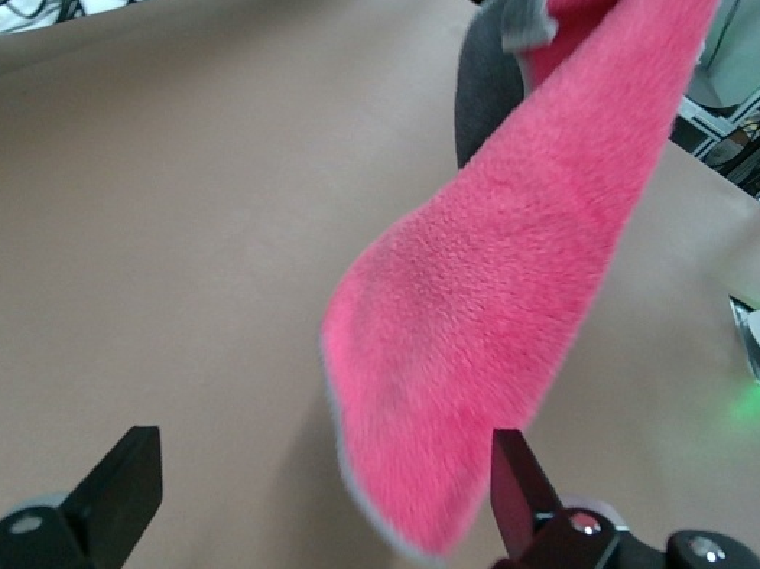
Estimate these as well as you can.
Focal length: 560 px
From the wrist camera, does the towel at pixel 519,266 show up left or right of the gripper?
Compared with the jaws, the towel at pixel 519,266 is off to the right.
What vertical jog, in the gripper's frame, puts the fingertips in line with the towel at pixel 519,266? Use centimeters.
In the tool frame, the vertical correction needed to align with the towel at pixel 519,266 is 4.1 cm up.
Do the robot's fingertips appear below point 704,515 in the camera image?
No.
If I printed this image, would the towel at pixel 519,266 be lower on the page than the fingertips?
No.
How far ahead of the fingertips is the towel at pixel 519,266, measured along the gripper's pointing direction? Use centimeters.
The towel at pixel 519,266 lies ahead of the gripper tips, along the gripper axis, by 6.6 cm.
